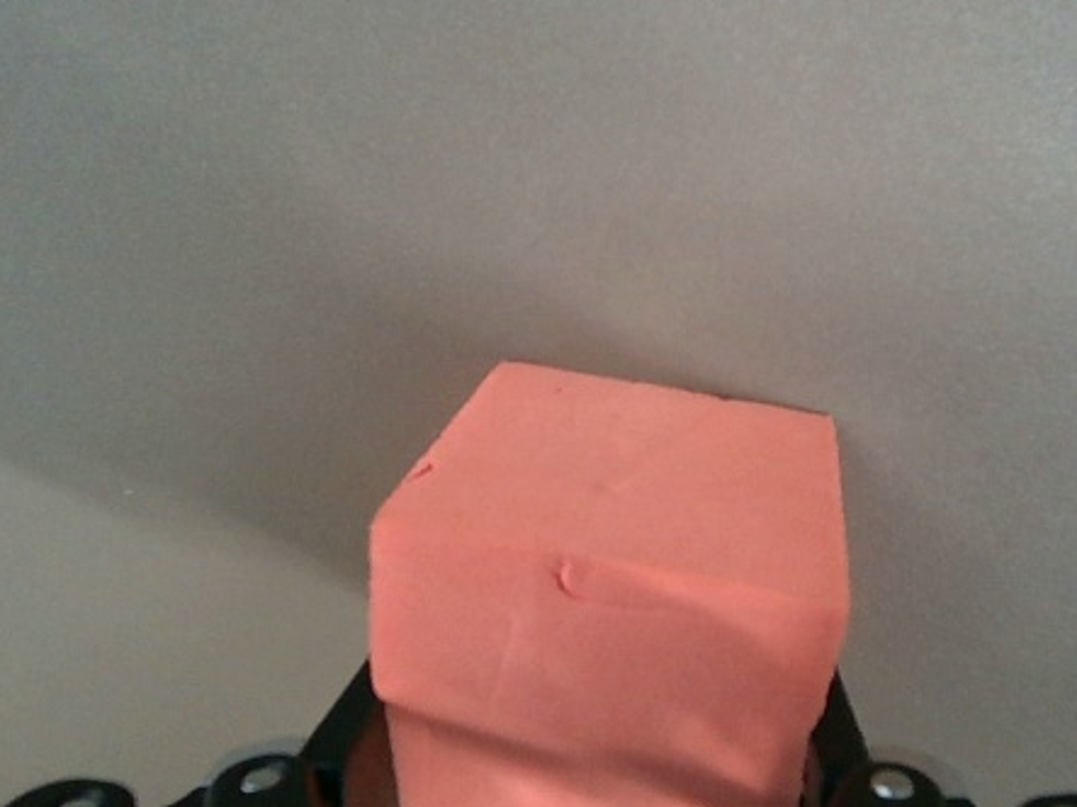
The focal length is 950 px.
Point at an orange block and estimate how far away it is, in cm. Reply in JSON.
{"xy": [613, 557], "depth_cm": 11.4}
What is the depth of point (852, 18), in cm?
14.5
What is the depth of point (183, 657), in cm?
20.6
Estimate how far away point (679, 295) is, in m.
0.164
